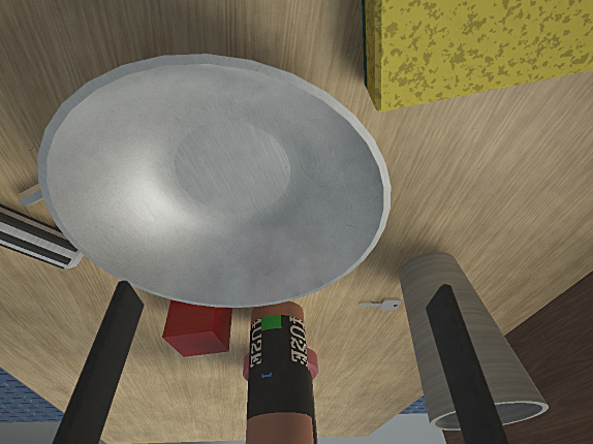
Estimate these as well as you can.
In terms of distance to the camera, which is greater: the bowl near x=214, y=181 or the key near x=383, y=303? Reply in plain English. Answer: The key sits farther back.
The bottle near x=278, y=390 vs the screwdriver near x=18, y=232: is the first one nearer the camera? Answer: Nope
Let me know the depth of the cup near x=484, y=337. Roughly is fine. Reply in plain English. Answer: It's roughly 20 centimetres from the lens.
If I'm looking through this camera, how far away is the cube near x=197, y=328? Roughly is fine. Reply in plain English. Answer: I'd estimate 25 centimetres.
